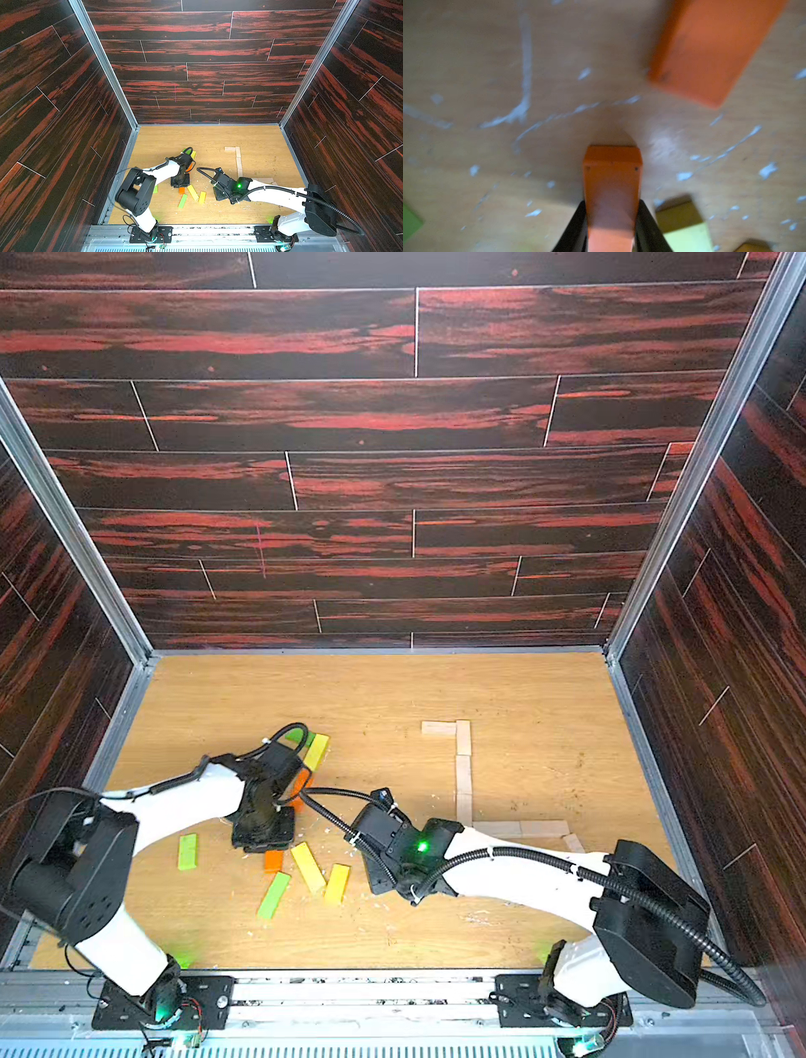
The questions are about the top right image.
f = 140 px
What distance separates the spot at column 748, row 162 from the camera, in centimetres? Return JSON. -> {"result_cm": 8.3}
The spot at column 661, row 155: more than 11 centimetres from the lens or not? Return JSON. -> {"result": false}
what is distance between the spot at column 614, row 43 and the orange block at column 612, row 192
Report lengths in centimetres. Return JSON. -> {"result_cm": 6.4}
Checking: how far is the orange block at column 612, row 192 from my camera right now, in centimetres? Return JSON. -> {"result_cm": 7.2}
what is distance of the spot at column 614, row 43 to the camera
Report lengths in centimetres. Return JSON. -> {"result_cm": 5.7}
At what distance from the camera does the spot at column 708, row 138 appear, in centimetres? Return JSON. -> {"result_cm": 7.6}
